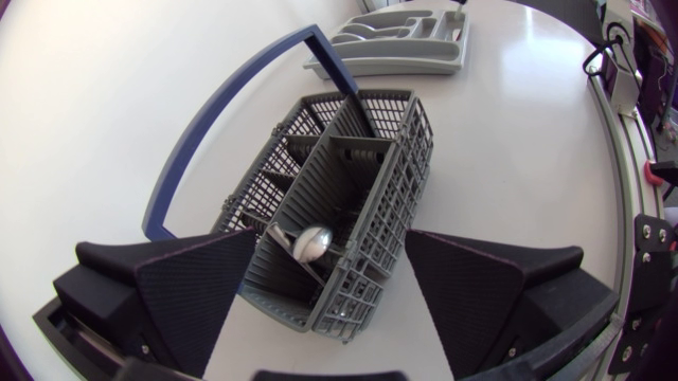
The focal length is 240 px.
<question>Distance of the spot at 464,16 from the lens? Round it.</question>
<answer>Approx. 0.43 m.</answer>
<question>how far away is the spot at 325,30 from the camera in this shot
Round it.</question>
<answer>Approx. 0.95 m.</answer>
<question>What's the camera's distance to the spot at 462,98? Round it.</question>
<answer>Approx. 0.33 m.</answer>
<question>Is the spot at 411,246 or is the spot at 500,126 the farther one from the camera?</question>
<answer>The spot at 500,126.</answer>
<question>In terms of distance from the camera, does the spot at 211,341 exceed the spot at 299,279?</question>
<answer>Nope.</answer>
